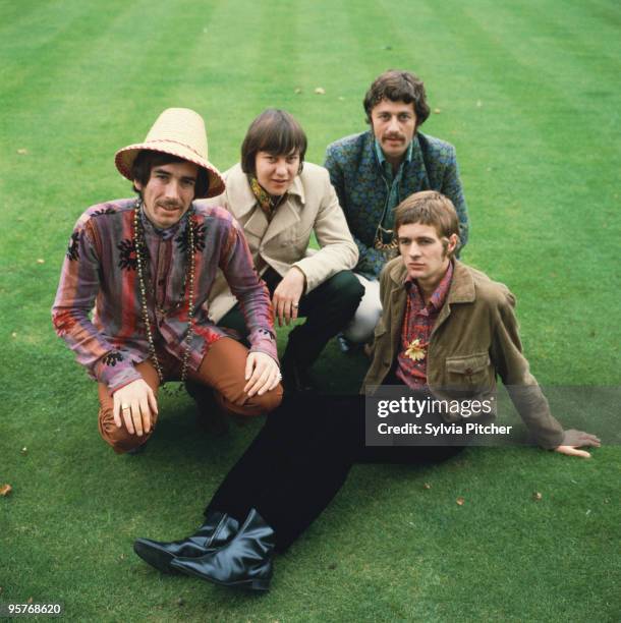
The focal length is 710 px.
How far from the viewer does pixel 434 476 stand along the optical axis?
10.7 ft

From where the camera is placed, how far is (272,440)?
2.97 metres

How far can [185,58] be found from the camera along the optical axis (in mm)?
9875

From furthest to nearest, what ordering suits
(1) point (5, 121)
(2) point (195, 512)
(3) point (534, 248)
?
(1) point (5, 121) → (3) point (534, 248) → (2) point (195, 512)

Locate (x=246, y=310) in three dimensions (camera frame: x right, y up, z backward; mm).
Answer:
(-290, 2, -3254)

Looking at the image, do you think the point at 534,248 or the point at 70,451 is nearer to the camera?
the point at 70,451

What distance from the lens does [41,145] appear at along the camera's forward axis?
689cm

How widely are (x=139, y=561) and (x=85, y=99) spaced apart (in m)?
6.61

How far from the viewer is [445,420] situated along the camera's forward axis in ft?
10.6

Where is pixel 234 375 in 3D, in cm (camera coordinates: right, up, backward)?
(-33, -28, -312)

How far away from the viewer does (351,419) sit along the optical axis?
10.0ft

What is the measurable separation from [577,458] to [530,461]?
0.76 ft

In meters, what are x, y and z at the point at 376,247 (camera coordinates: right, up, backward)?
(0.38, 0.36, -4.09)

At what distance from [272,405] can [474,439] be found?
1028 millimetres

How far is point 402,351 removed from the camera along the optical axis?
334 centimetres

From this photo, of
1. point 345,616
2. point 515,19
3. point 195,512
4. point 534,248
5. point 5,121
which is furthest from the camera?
point 515,19

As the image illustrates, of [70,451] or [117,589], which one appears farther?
[70,451]

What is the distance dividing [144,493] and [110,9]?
1111 centimetres

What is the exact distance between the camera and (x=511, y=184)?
21.3 feet

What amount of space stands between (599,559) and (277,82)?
747 cm

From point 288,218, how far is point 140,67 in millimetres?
6643

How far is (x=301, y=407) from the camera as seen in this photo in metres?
3.05

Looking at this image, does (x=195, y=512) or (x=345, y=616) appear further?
(x=195, y=512)
